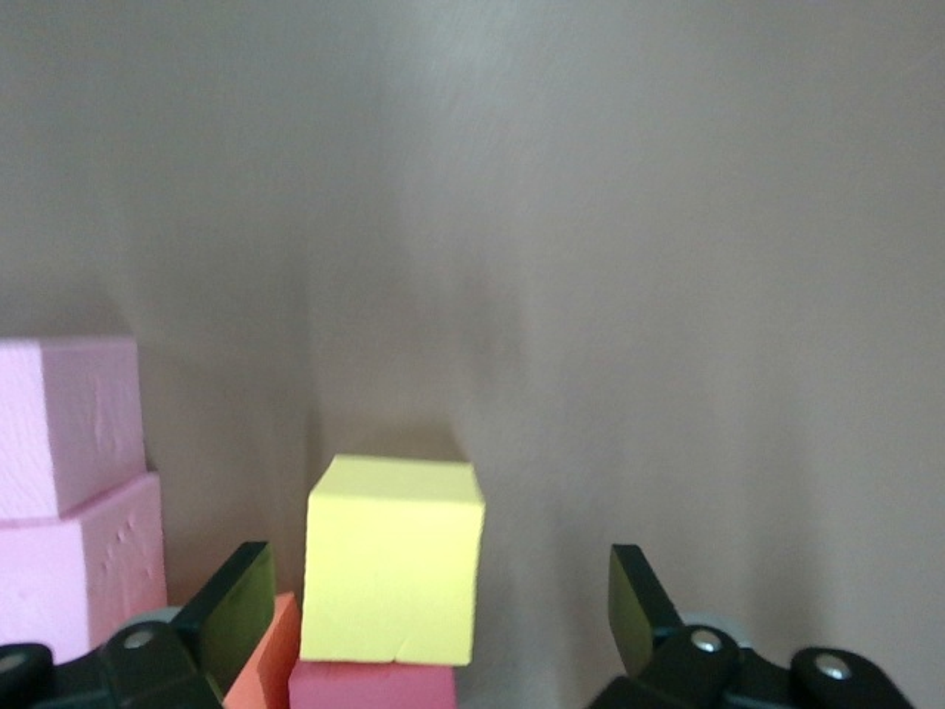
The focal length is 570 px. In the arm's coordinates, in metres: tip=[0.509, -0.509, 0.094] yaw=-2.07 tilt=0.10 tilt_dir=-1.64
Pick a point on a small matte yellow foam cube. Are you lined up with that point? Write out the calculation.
Small matte yellow foam cube: pixel (394, 525)
Spot straight below the gripper: (439, 544)
Error right in the picture ≈ -0.014 m
Error up in the picture ≈ 0.007 m
Picture right, in the arm's axes = (cos(yaw), sin(yaw)) = (cos(-2.07), sin(-2.07)) = (-0.479, -0.878)
Picture up, in the arm's axes = (-sin(yaw), cos(yaw)) = (0.878, -0.479)
Move = error right × picture right + error up × picture up = -0.014 × (-0.479, -0.878) + 0.007 × (0.878, -0.479) = (0.013, 0.009) m
New position = tip + move = (0.509, -0.509) + (0.013, 0.009) = (0.522, -0.500) m
Distance to move = √(0.013² + 0.009²) = 0.016 m
Lined up (within 0.02 m)? 0.016 < 0.02, so yes
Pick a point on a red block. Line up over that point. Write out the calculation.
Red block: pixel (319, 686)
Spot straight below the gripper: (439, 544)
Error right in the picture ≈ -0.041 m
Error up in the picture ≈ -0.048 m
Picture right, in the arm's axes = (cos(yaw), sin(yaw)) = (cos(-2.07), sin(-2.07)) = (-0.479, -0.878)
Picture up, in the arm's axes = (-sin(yaw), cos(yaw)) = (0.878, -0.479)
Move = error right × picture right + error up × picture up = -0.041 × (-0.479, -0.878) + (-0.048) × (0.878, -0.479) = (-0.023, 0.059) m
New position = tip + move = (0.509, -0.509) + (-0.023, 0.059) = (0.486, -0.450) m
Distance to move = √((-0.023)² + 0.059²) = 0.063 m
Lined up to begin with (within 0.02 m)? 0.063 ≥ 0.02, so no
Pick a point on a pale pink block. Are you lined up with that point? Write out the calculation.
Pale pink block: pixel (70, 398)
Spot straight below the gripper: (439, 544)
Error right in the picture ≈ -0.128 m
Error up in the picture ≈ 0.050 m
Picture right, in the arm's axes = (cos(yaw), sin(yaw)) = (cos(-2.07), sin(-2.07)) = (-0.479, -0.878)
Picture up, in the arm's axes = (-sin(yaw), cos(yaw)) = (0.878, -0.479)
Move = error right × picture right + error up × picture up = -0.128 × (-0.479, -0.878) + 0.050 × (0.878, -0.479) = (0.105, 0.088) m
New position = tip + move = (0.509, -0.509) + (0.105, 0.088) = (0.614, -0.421) m
Distance to move = √(0.105² + 0.088²) = 0.137 m
Lined up (within 0.02 m)? 0.137 ≥ 0.02, so no
